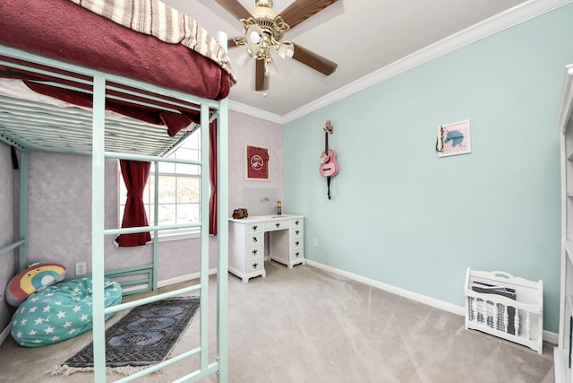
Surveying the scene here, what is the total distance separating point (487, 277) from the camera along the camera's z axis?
1.77 m

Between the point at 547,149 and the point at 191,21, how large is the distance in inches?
93.5

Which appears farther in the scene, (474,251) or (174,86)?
(474,251)

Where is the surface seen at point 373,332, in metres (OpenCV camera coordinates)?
(0.67, 1.08, 1.70)

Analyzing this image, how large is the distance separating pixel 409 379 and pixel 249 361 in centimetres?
96

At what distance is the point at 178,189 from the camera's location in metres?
2.92

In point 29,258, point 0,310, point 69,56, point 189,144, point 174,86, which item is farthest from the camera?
point 189,144

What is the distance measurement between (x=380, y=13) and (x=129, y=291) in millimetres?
3498

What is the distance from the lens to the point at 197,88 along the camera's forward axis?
0.90 meters

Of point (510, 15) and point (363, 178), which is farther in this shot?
point (363, 178)

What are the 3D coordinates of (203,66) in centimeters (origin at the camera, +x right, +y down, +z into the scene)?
(-33, -50, 89)

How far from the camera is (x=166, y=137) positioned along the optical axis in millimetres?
1724

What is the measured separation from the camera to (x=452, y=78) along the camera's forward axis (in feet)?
6.55

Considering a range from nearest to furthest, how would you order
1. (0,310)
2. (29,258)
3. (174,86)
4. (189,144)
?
(174,86) → (0,310) → (29,258) → (189,144)

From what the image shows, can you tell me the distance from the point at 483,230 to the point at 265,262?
8.80 feet

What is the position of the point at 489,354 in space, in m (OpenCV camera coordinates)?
(1.33, 1.07, 1.46)

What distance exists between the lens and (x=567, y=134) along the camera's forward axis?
1.33 m

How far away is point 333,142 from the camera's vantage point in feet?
9.93

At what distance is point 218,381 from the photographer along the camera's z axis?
1035 mm

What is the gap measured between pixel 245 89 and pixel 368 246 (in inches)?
97.9

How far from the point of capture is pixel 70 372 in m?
1.32

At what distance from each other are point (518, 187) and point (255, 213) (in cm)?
293

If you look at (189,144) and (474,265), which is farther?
(189,144)
